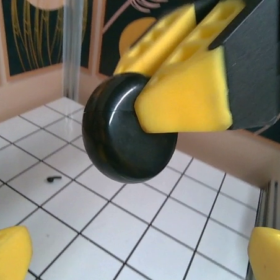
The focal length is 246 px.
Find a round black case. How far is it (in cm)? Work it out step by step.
Position in the image: (125, 127)
Edges: (101, 83), (150, 178)
Span in the image = sqrt((150 - 101)**2 + (178 - 83)**2) = 107 px
True span ~ 4.6 cm
Depth = focal length * true span / span in the image = 246 * 4.6 / 107 = 10.6 cm
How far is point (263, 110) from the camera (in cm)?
10.9
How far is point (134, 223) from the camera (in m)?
0.50
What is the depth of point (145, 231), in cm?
48.6
